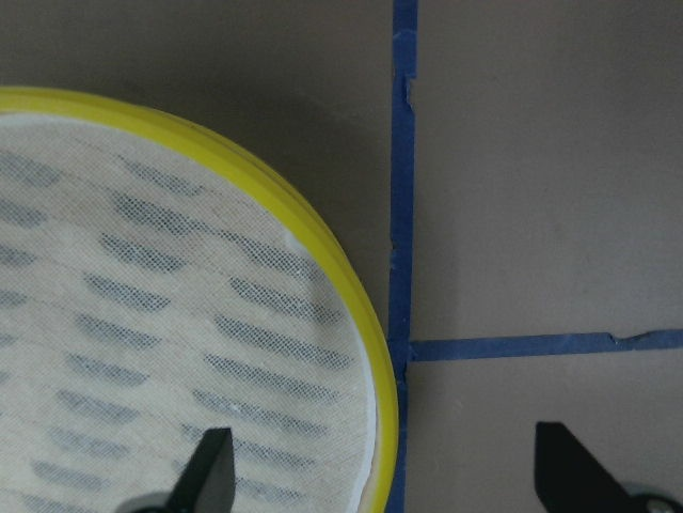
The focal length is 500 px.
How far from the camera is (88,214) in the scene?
175 mm

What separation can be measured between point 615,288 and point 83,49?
248mm

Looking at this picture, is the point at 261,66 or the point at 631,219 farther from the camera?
the point at 631,219

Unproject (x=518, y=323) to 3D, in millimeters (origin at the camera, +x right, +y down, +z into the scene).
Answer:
(81, 31, 230)

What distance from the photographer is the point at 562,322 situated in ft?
0.76

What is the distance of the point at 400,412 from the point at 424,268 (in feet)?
0.23

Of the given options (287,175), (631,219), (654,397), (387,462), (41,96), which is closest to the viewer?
(41,96)

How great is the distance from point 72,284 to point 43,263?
12mm

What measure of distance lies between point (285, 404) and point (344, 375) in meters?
0.03

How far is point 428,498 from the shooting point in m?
0.24

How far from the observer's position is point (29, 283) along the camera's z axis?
0.588ft

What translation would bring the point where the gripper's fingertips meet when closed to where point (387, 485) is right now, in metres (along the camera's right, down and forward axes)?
(0.005, 0.029, 0.027)

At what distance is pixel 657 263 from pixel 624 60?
9.3 cm

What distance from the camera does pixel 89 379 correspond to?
18.9cm

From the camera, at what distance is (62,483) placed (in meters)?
0.20

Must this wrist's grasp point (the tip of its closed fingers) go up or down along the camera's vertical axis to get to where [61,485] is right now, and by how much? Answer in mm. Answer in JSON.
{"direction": "down", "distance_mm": 33}

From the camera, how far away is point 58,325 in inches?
7.25

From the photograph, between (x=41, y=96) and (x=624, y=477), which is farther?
(x=624, y=477)

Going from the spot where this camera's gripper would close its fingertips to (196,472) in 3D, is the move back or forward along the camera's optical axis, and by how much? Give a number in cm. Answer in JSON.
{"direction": "back", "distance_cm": 4.1}

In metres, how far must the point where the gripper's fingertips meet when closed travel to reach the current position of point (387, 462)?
0.03

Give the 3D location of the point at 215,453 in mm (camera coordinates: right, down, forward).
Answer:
(-33, 51, 129)

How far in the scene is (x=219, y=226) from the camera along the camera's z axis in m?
0.18

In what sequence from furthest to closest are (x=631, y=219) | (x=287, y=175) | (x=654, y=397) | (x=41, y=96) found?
1. (x=654, y=397)
2. (x=631, y=219)
3. (x=287, y=175)
4. (x=41, y=96)

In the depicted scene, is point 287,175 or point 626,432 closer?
point 287,175

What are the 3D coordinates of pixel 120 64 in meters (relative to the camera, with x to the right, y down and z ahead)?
(-0.086, -0.074, 0.190)

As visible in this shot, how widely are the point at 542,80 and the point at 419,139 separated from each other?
5.7 cm

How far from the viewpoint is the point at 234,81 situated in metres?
0.20
